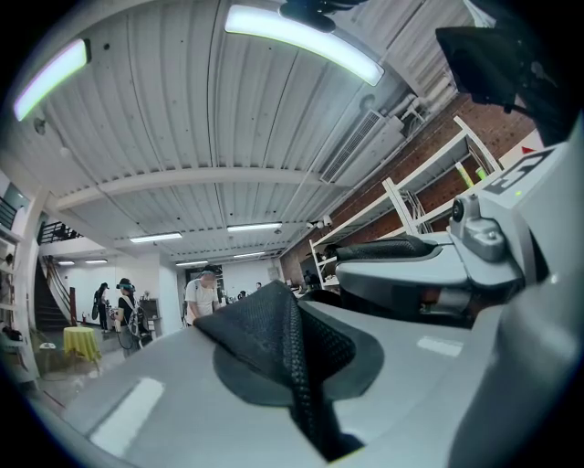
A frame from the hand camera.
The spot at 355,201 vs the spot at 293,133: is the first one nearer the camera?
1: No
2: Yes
1
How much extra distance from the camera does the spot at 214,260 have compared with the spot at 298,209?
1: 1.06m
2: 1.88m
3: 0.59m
1
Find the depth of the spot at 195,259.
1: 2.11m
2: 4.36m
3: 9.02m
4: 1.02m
2
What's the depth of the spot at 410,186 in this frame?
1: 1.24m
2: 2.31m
1
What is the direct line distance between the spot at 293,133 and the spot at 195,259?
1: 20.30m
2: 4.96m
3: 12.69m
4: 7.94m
2
